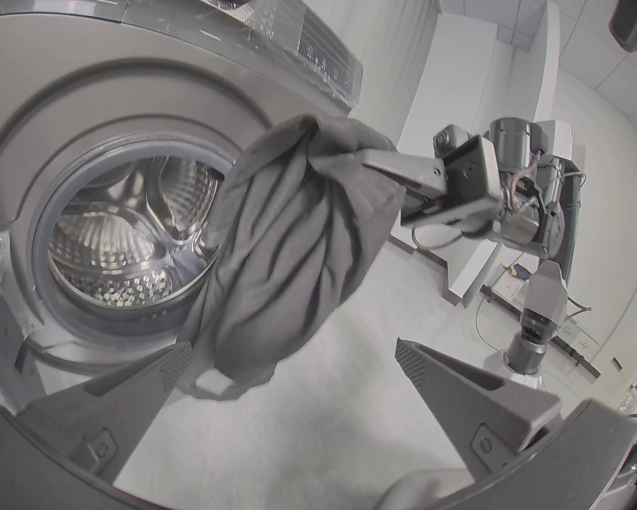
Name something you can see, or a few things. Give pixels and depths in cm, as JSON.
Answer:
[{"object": "garment", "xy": [289, 241], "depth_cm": 14.1}]

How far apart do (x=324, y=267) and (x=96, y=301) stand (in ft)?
1.220

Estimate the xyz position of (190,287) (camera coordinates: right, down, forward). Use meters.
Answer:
(-0.255, 0.071, 0.387)

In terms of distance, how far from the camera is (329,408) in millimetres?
628

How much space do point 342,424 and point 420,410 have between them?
361 millimetres

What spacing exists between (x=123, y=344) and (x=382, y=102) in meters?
2.018

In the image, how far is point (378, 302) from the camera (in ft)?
4.310

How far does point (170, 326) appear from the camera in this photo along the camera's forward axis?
312mm

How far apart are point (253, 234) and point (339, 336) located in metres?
0.893

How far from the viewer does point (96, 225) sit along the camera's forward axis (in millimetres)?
329

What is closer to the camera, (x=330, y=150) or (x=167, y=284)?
(x=330, y=150)

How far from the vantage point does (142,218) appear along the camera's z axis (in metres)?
0.419

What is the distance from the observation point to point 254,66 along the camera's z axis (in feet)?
0.579

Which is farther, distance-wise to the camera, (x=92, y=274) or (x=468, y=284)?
(x=468, y=284)

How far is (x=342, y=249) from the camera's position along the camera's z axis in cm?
13.5

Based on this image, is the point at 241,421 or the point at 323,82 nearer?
the point at 323,82

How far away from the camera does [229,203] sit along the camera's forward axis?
0.472 ft

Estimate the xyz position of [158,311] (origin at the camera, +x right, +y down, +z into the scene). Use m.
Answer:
(-0.296, 0.112, 0.333)
